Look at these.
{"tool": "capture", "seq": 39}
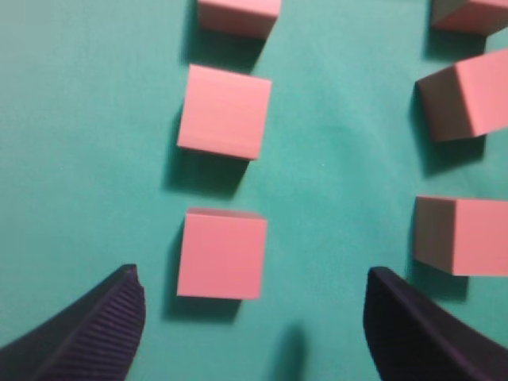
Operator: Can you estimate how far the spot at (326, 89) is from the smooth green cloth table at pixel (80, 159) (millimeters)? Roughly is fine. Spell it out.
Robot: one hundred ten millimetres
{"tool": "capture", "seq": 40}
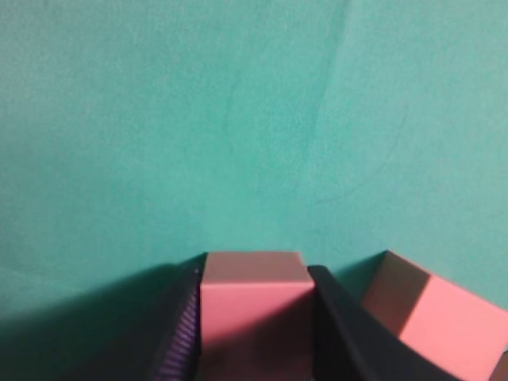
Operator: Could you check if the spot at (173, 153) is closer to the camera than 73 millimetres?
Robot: no
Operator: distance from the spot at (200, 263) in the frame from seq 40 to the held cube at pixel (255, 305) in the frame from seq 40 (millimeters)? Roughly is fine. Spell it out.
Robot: thirty-five millimetres
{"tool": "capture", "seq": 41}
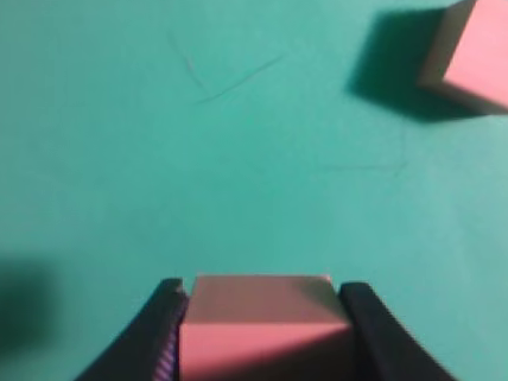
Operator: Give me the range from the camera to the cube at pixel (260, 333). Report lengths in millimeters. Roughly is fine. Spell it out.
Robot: one hundred millimetres
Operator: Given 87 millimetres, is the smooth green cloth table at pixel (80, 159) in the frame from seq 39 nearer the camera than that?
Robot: no
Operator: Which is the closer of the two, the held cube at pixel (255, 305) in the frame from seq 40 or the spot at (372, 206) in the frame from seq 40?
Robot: the held cube at pixel (255, 305) in the frame from seq 40
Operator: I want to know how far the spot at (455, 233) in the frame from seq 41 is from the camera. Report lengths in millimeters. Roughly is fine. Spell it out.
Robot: two hundred fifteen millimetres
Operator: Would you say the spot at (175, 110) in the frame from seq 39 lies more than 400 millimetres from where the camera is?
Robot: no
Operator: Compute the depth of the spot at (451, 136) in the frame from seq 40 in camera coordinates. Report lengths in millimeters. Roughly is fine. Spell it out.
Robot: one hundred thirty-seven millimetres
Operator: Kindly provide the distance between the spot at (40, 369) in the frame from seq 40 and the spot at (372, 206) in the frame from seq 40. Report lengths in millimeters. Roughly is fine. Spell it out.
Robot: one hundred twenty-six millimetres
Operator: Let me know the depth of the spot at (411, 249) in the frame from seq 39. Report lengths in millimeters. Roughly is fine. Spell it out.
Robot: one hundred eighty-one millimetres
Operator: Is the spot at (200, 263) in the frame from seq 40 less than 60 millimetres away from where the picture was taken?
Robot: no
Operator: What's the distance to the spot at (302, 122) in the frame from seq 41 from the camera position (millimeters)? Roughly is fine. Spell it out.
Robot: two hundred eight millimetres
